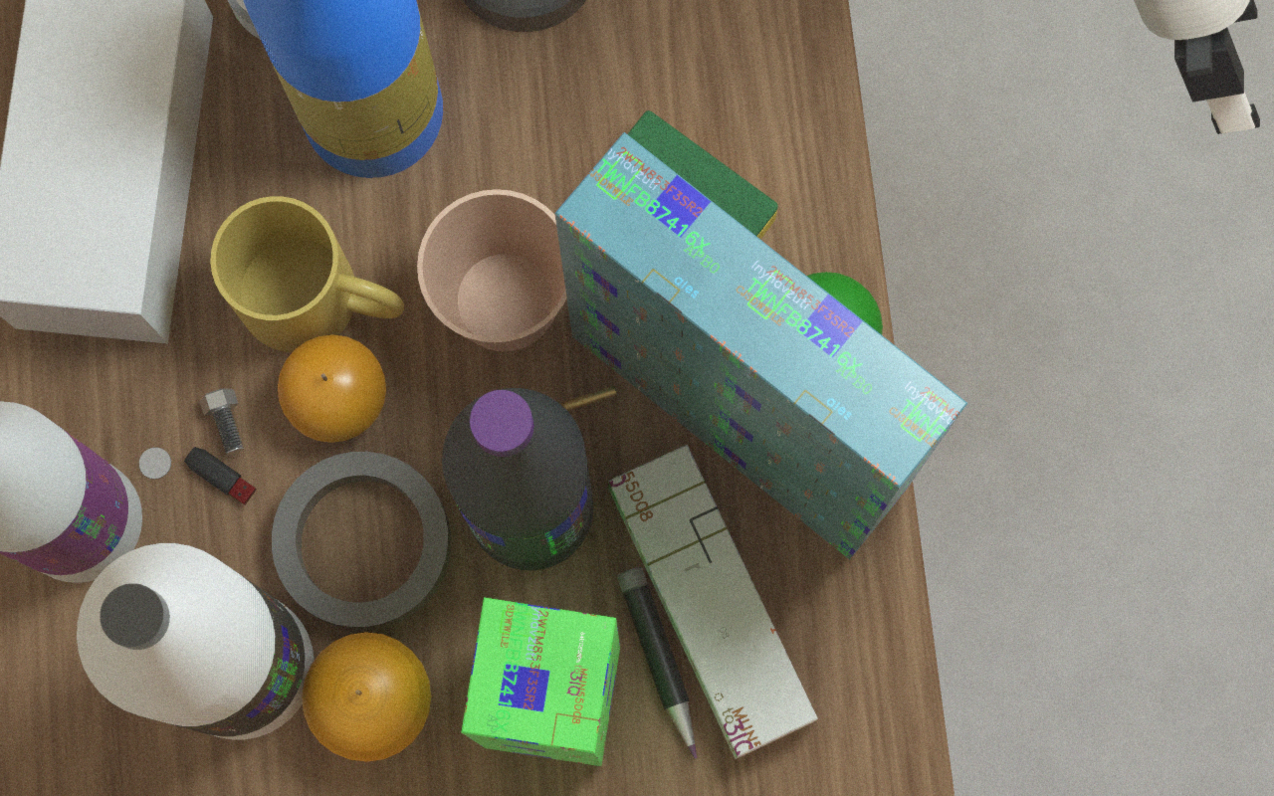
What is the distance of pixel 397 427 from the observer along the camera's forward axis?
147.5 centimetres

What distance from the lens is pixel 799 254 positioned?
4.900ft

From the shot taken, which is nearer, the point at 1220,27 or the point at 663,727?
the point at 1220,27

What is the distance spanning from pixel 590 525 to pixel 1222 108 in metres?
0.44

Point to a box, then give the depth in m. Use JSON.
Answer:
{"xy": [712, 602], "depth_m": 1.416}

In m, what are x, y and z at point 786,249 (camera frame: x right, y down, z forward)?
(0.092, -0.091, 1.494)

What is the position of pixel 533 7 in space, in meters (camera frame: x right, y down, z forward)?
(-0.063, -0.239, 1.487)

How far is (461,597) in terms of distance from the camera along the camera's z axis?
4.775 ft

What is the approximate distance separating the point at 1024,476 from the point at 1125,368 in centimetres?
13.6

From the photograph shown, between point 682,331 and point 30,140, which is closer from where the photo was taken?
point 682,331

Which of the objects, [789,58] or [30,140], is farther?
[789,58]

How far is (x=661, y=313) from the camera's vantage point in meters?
1.22

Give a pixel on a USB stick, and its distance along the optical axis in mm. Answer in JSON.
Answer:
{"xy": [219, 475], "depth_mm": 1460}

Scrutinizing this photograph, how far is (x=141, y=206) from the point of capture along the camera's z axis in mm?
1415

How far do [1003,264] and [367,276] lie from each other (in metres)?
0.88

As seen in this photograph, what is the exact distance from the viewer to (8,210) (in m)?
1.42

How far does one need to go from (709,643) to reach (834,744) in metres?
0.10

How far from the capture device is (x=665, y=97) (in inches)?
59.55

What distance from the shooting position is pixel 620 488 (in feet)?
4.69
